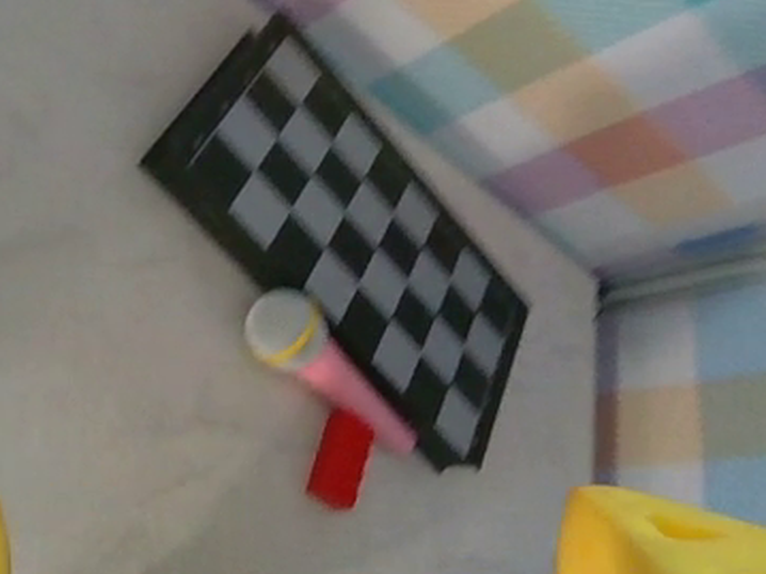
* **pink toy microphone visible:** true
* **the checkerboard at (x=353, y=235) distance from viewpoint (millimeters):** 641
* **length estimate for the red block (millimeters):** 66
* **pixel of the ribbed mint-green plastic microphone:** no ribbed mint-green plastic microphone in view
